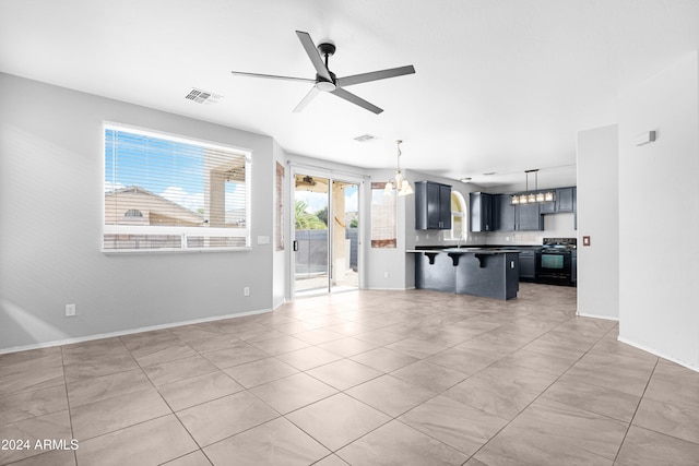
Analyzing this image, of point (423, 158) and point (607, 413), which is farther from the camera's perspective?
point (423, 158)

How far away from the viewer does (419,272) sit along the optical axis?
7.27m

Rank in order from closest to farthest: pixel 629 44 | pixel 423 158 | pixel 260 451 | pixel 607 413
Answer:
pixel 260 451 → pixel 607 413 → pixel 629 44 → pixel 423 158

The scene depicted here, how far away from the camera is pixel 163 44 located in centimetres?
265

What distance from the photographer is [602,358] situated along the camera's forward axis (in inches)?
117

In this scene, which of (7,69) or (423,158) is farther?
(423,158)

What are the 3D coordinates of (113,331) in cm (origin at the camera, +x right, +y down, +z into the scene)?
(-263, 109, 367)

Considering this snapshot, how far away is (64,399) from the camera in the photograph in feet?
7.34

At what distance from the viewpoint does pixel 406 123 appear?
450cm

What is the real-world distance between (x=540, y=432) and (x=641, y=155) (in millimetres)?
2903

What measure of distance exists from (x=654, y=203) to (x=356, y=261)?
521 centimetres

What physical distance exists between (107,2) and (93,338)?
10.5 ft

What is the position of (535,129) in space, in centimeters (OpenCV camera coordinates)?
(265, -147, 469)

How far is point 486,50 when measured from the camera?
2727mm

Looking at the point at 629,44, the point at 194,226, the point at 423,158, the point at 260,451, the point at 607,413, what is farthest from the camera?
the point at 423,158

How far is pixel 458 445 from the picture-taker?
5.63ft

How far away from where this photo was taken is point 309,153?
5.96m

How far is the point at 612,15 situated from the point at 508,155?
13.3 ft

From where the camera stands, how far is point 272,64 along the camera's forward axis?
2945 millimetres

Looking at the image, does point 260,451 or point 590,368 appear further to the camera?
point 590,368

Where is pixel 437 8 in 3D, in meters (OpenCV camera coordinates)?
(0.59, -1.52, 2.23)

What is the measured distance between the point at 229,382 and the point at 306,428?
900 millimetres

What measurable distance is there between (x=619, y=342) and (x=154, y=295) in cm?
519
